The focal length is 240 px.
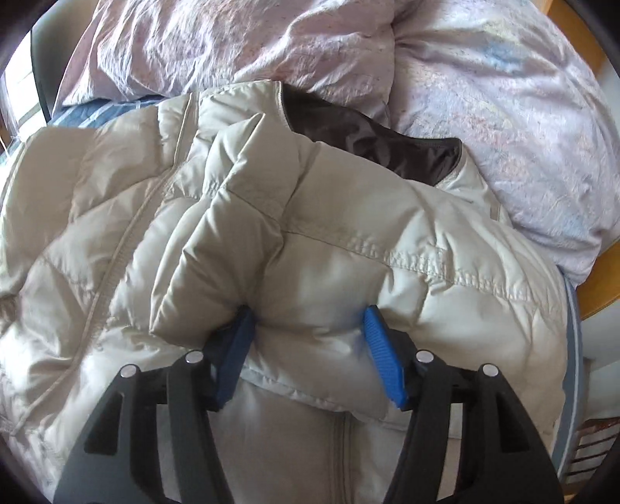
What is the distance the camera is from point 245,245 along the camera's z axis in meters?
0.10

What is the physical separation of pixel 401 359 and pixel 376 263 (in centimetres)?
5.8

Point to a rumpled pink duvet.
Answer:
(484, 85)

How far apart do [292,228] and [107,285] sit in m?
0.11

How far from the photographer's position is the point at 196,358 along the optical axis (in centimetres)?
7.0

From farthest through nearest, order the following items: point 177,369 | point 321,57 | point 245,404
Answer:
point 321,57, point 245,404, point 177,369

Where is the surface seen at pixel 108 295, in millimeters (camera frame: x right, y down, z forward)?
(-114, 24, 98)

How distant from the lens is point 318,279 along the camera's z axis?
0.374ft

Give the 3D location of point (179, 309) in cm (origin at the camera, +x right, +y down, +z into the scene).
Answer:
(-5.1, 2.2, 8.2)

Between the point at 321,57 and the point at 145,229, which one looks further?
the point at 321,57

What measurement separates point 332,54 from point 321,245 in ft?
0.64

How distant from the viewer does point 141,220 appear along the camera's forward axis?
127 millimetres

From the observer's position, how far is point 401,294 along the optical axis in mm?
117

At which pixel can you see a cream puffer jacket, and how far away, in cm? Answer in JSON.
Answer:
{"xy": [349, 233], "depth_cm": 12.5}

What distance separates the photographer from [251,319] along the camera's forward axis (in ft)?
0.34

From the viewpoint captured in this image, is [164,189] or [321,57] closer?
[164,189]

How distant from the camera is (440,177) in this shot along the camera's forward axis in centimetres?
20.7

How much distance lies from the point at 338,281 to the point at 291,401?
0.06 m

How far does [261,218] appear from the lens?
107 mm
